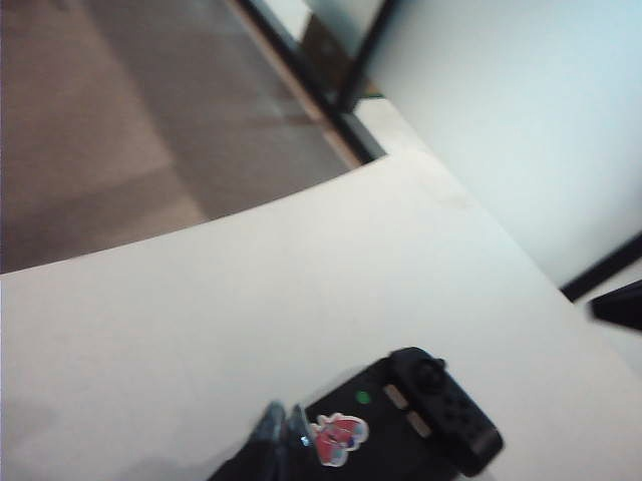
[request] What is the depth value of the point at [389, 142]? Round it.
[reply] 73 inches
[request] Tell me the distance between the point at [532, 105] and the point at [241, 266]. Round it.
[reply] 40 inches
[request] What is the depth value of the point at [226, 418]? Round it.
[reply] 13 inches
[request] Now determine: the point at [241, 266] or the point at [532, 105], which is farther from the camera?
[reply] The point at [532, 105]
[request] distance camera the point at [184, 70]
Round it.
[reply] 69 inches
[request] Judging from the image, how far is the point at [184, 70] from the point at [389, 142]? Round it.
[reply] 33 inches
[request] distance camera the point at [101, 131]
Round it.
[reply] 56 inches
